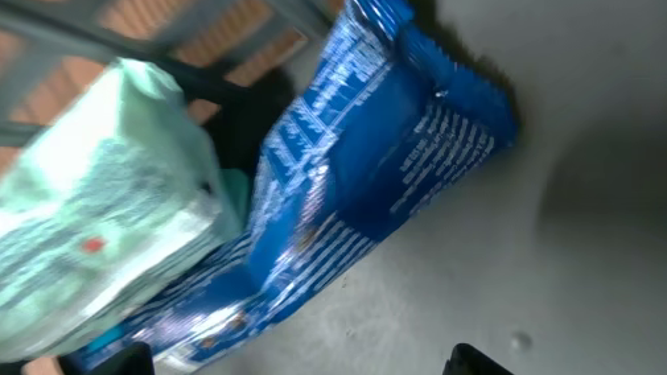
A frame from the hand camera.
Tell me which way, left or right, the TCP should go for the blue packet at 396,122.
Right.
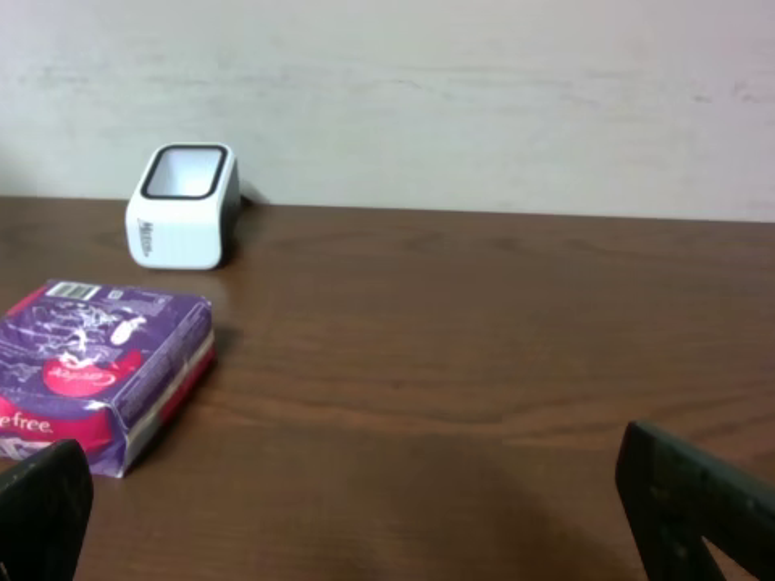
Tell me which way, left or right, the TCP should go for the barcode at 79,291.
Left.
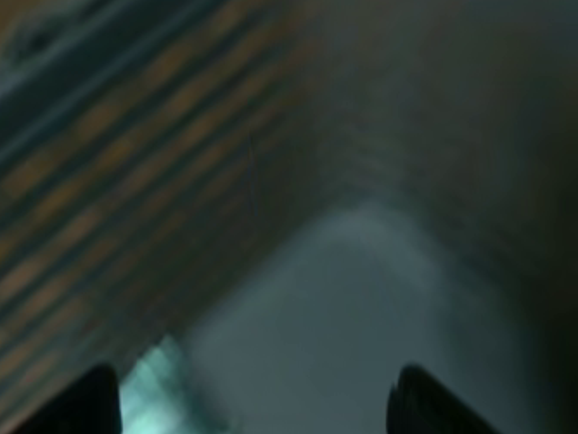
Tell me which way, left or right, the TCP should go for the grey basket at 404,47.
Right.
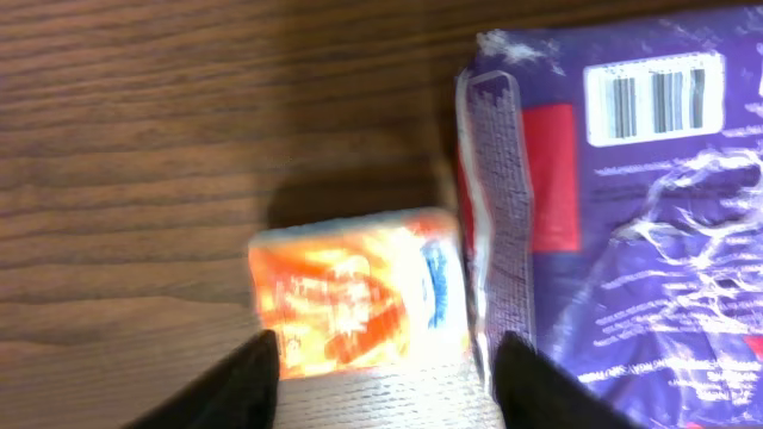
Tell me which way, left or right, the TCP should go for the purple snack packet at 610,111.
Right.
